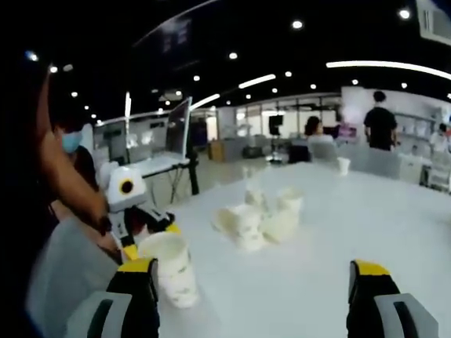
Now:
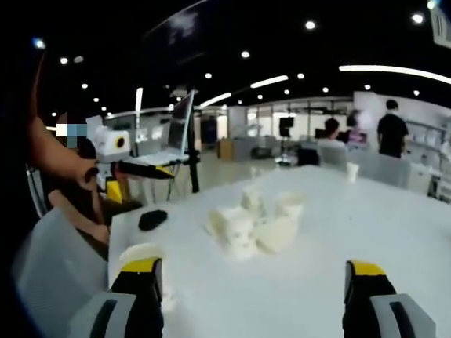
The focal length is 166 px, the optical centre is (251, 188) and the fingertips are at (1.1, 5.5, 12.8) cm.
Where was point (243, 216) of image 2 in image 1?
[251, 212]
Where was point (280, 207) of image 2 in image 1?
[282, 202]
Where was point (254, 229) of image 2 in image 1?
[261, 222]
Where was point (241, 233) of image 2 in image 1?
[251, 226]
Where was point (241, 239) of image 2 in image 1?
[251, 232]
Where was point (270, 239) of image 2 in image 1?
[275, 231]
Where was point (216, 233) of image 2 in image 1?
[225, 229]
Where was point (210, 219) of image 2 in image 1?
[219, 217]
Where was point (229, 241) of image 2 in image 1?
[240, 235]
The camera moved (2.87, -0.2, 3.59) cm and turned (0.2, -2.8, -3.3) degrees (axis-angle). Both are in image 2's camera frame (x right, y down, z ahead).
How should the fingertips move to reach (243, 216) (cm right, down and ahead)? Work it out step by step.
Same point in image 1: (251, 212)
Lens distortion: small
Corrected for the turn = (251, 212) rotated by (-0.2, 2.8, 3.3) degrees = (258, 213)
Disparity in x = 258 - 243 = 15 px
Pixels from centre = 258 - 251 = 7 px
Depth = (focal length * move right - pixels from centre * move ahead) / disparity = (166 * 2.87 - 7 * 3.59) / 15 = (476.42 - 25.13) / 15 = 451.29 / 15 = 30.1 cm
Right of the camera = (x - centre x) * depth / focal length = (243 - 251) * 30.1 / 166 = -1.5 cm
Down from the camera = (y - centre y) * depth / focal length = (216 - 188) * 30.1 / 166 = 5.1 cm
Offset = (right, down, depth) - fingertips = (-1.5, 5.1, 30.1) - (1.1, 5.5, 12.8) = (-2.6, -0.4, 17.3) cm
Between the fingers? no
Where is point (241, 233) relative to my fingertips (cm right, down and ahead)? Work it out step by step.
Same point in image 1: (251, 226)
Lens distortion: small
Corrected for the turn = (251, 226) rotated by (-0.2, 2.8, 3.3) degrees = (257, 227)
Disparity in x = 257 - 241 = 16 px
Pixels from centre = 257 - 251 = 6 px
Depth = (focal length * move right - pixels from centre * move ahead) / disparity = (166 * 2.87 - 6 * 3.59) / 16 = (476.42 - 21.54) / 16 = 454.88 / 16 = 28.4 cm
Right of the camera: about -1.9 cm
Down from the camera: about 7.9 cm
Offset = (right, down, depth) - fingertips = (-1.9, 7.9, 28.4) - (1.1, 5.5, 12.8) = (-3.0, 2.4, 15.6) cm
Between the fingers? no
